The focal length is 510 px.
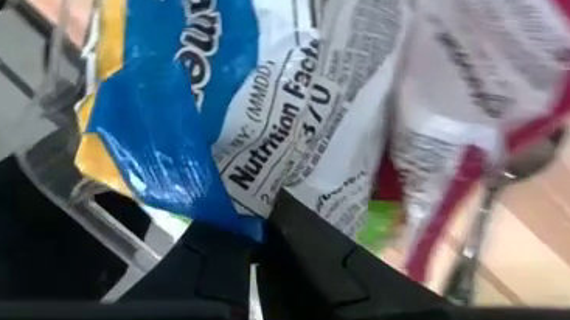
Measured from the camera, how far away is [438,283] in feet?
1.06

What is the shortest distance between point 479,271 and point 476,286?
14 millimetres

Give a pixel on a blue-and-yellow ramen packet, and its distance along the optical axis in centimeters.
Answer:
(160, 52), 8.9 centimeters

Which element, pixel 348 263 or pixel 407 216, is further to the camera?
pixel 407 216

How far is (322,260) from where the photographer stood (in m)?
0.07

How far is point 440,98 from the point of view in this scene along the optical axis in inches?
4.87

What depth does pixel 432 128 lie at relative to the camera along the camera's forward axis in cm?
12.7

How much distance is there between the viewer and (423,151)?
0.13 meters

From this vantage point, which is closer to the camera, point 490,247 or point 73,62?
point 490,247

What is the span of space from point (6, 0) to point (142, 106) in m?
0.17

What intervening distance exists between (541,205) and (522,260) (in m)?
0.04

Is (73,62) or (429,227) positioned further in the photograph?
(73,62)

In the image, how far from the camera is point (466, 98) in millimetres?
120

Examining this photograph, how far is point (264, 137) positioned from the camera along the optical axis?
91 mm

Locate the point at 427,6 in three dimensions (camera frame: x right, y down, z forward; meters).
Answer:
(0.034, -0.037, 0.124)

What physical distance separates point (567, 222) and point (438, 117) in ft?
0.59

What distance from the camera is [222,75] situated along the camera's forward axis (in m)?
0.09

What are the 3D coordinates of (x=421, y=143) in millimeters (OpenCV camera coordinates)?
(33, -4, 131)
